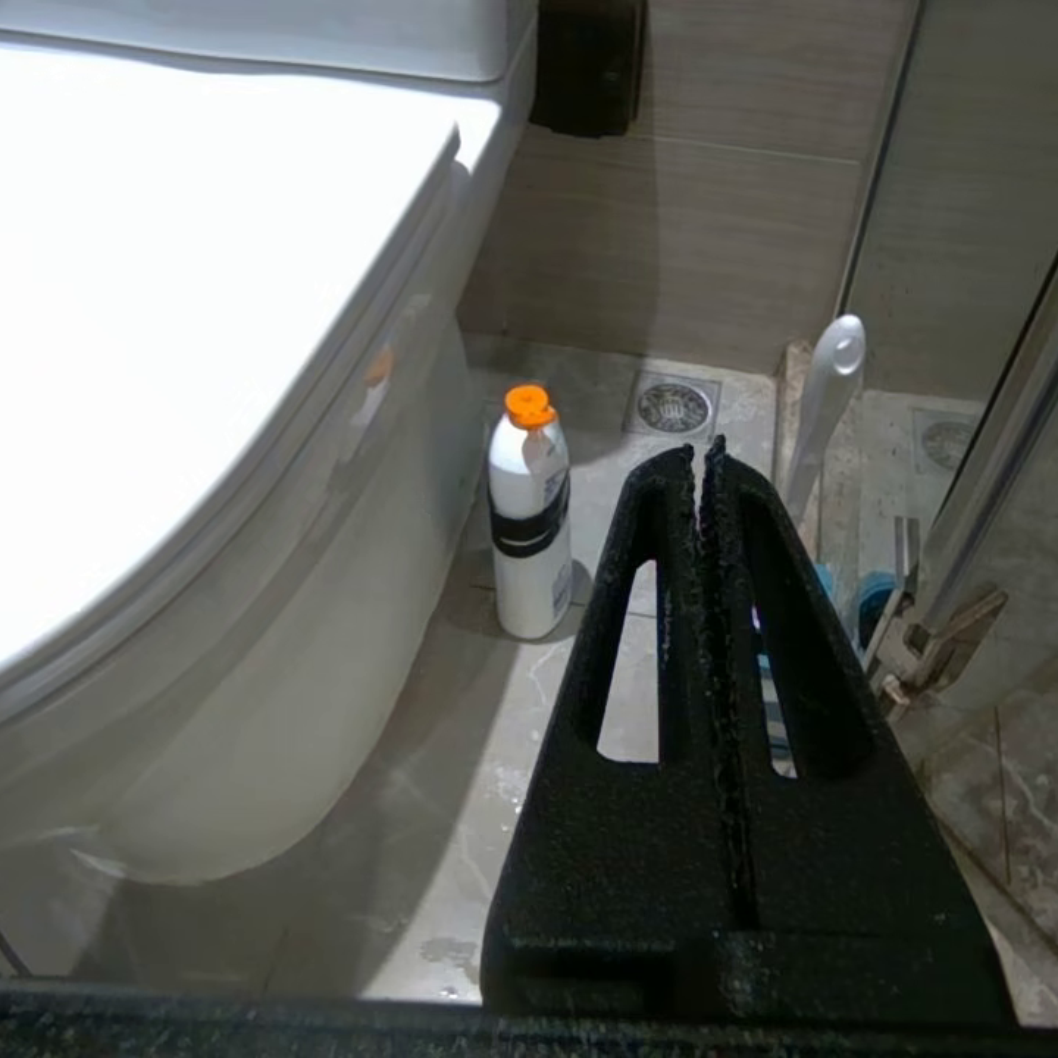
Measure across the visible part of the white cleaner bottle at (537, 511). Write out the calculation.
Physical span ≈ 5.7 cm
Edge pixels: (489, 513), (567, 511)
Apparent span = √((567 − 489)² + (513 − 511)²) = 78 px
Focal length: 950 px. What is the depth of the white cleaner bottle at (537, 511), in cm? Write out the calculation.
Distance = focal length × physical span / apparent span = 950 × 5.7 / 78 = 69.4 cm
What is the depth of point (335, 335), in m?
0.433
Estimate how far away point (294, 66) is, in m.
0.604
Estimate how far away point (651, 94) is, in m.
0.823
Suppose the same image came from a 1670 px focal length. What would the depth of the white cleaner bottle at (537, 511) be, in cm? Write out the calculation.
Distance = focal length × physical span / apparent span = 1670 × 5.7 / 78 = 122.0 cm
